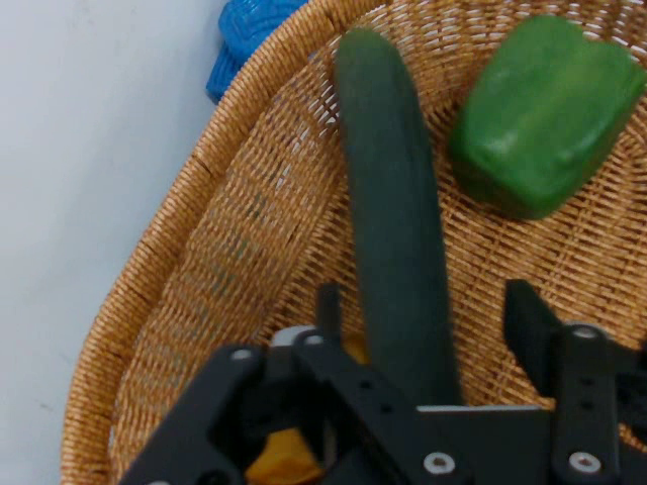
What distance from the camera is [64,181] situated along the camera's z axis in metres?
0.420

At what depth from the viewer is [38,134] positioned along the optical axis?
405 millimetres

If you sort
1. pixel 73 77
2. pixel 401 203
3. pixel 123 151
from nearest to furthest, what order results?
pixel 401 203
pixel 73 77
pixel 123 151

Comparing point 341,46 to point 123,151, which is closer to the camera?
point 341,46

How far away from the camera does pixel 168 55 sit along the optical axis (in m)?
0.485

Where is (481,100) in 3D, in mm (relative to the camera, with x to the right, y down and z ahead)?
(65, -59, 255)

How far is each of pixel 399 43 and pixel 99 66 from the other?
22.9 centimetres

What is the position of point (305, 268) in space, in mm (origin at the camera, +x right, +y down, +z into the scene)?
(-10, 14, 323)

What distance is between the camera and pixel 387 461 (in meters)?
0.098

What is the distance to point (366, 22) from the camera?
0.306 meters

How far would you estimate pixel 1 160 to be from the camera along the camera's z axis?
1.257 ft

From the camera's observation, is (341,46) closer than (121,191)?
Yes

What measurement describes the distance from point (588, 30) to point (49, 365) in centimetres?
37.8

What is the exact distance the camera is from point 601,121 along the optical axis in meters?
0.243

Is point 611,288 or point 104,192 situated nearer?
point 611,288

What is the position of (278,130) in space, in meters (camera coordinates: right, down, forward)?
(-0.023, -0.057, 0.312)

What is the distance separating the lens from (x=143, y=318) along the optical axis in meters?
0.282

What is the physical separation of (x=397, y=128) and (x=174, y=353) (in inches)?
5.94

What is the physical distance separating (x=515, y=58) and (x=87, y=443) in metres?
0.244

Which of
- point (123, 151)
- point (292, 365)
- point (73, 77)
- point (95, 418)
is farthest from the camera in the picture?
point (123, 151)

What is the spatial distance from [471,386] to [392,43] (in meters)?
0.175

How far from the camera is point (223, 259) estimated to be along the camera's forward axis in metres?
0.306

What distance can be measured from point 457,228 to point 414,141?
78mm
